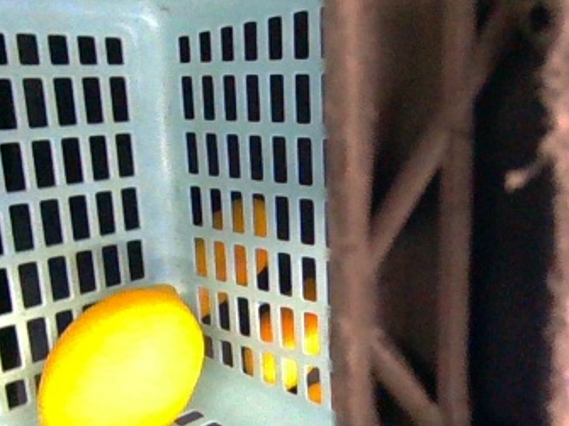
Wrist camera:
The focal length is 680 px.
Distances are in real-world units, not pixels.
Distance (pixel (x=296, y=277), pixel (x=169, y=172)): 92 mm
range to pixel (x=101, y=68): 332 mm
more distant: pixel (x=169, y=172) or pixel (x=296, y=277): pixel (x=169, y=172)
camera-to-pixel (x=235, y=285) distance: 326 mm
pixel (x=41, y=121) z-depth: 321 mm
